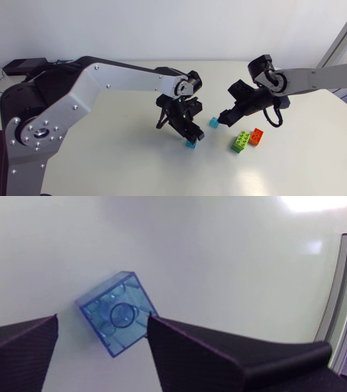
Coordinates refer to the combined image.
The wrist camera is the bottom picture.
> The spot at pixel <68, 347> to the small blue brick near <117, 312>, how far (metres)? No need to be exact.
The distance is about 0.03 metres.
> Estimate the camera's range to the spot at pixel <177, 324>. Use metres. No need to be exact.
I'd say 0.11 metres.
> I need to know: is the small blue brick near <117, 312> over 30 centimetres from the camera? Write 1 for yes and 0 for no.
0
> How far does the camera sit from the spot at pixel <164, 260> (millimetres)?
148 millimetres or so.
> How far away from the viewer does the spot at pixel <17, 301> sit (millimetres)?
106 millimetres, roughly.
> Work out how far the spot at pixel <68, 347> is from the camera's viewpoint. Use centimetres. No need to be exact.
Roughly 12 centimetres.
